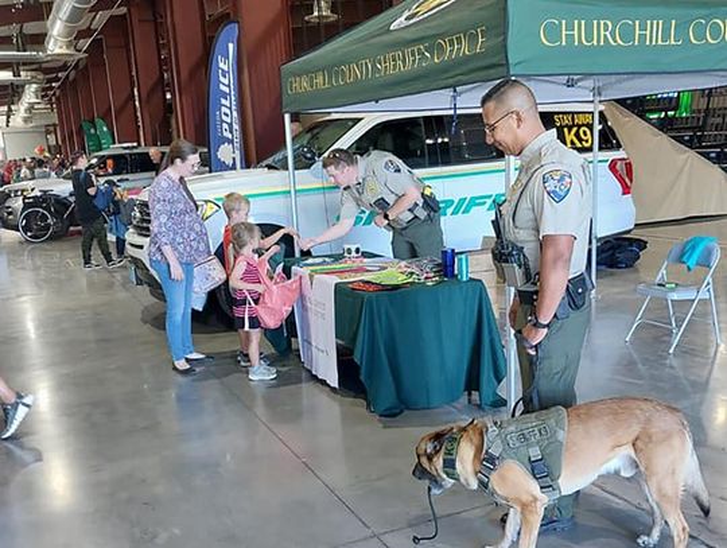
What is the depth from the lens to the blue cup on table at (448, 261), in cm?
425.8
